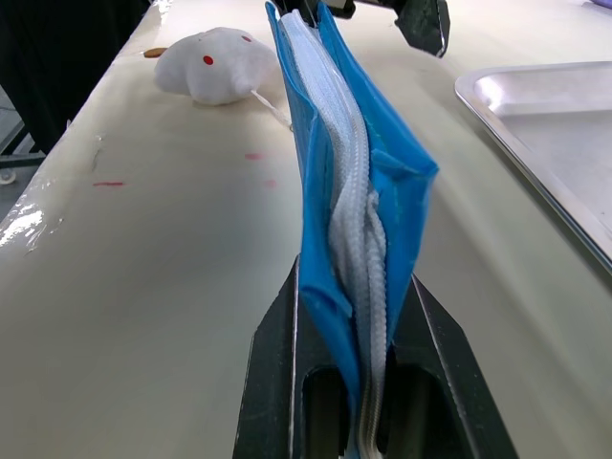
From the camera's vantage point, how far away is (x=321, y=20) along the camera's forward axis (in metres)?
0.132

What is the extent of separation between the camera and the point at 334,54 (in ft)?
0.371

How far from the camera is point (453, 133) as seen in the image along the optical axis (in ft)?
0.773

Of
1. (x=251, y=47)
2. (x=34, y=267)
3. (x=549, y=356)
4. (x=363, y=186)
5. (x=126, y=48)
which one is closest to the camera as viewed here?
(x=363, y=186)

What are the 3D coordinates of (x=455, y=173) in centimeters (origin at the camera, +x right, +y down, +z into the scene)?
(7.9, -2.8, 20.1)

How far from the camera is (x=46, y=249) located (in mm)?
170

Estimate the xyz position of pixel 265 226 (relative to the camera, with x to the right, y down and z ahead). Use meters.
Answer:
(-0.020, 0.000, 0.174)

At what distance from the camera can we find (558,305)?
139 mm

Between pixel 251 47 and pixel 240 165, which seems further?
pixel 251 47

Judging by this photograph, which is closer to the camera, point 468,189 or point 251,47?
point 468,189

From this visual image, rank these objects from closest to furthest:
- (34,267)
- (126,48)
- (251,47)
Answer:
(34,267) → (251,47) → (126,48)

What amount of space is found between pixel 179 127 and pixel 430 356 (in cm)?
23.7

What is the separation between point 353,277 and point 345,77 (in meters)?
0.061

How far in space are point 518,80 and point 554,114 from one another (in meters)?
0.034

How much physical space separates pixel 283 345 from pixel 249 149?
0.181 meters

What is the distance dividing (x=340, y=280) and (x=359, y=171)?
2.2cm

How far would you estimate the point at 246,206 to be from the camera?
0.187 meters

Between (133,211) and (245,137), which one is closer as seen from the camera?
(133,211)

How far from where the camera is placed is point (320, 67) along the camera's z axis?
0.107 meters

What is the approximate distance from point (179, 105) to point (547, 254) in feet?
0.831

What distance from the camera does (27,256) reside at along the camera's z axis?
0.544 ft

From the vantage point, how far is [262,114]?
0.262 meters

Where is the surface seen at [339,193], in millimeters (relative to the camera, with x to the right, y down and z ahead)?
(6, -6, 75)
